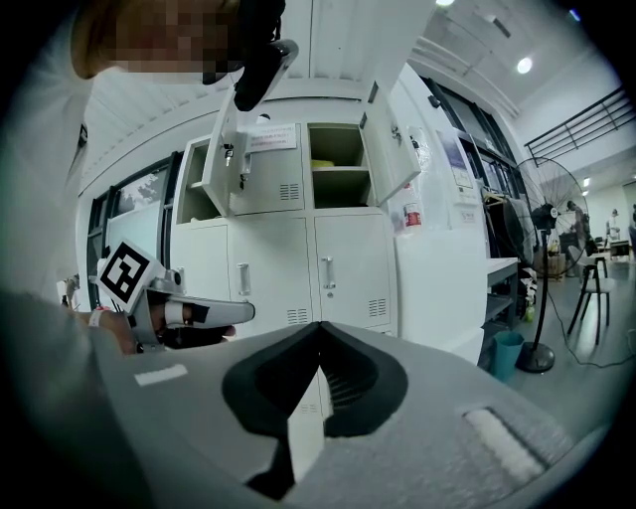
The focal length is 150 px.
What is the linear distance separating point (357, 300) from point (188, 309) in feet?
1.562

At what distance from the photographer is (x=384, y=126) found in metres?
0.376

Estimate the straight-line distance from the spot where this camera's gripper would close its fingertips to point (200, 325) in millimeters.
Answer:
132

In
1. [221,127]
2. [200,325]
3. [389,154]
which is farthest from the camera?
[389,154]

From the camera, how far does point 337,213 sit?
511 mm

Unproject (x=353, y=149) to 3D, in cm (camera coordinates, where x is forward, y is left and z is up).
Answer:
(69.7, -18.2, 53.3)

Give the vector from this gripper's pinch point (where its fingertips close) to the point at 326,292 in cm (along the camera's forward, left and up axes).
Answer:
(38.7, -3.2, -9.0)

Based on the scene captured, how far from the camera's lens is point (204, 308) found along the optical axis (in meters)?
0.135

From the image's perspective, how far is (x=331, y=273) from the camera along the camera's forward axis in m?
0.498

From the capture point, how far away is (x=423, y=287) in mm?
461

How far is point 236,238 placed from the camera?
477mm

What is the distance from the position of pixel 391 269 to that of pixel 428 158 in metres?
0.745

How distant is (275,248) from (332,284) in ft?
0.740

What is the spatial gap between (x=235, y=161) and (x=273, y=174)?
158 mm

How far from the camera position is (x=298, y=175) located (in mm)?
511

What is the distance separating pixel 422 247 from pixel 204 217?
3.271ft

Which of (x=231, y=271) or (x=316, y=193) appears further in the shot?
(x=316, y=193)

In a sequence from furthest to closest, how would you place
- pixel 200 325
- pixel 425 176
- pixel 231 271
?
pixel 425 176 > pixel 231 271 > pixel 200 325

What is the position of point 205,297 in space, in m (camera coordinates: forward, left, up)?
(0.455, 0.412, -0.172)

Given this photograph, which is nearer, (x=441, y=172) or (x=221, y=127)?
(x=221, y=127)

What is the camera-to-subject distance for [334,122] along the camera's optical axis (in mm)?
539

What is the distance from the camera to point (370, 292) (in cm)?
50.3

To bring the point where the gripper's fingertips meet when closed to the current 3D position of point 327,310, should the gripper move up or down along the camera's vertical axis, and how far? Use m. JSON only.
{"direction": "down", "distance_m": 0.152}

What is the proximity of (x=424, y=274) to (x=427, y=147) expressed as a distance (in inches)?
31.51

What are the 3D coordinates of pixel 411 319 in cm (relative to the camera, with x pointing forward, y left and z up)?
(45.6, -33.0, -24.6)

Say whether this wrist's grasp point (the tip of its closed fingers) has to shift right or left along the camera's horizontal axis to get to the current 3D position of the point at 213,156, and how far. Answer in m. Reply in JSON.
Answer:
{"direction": "left", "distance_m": 0.239}

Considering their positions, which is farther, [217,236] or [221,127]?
[217,236]
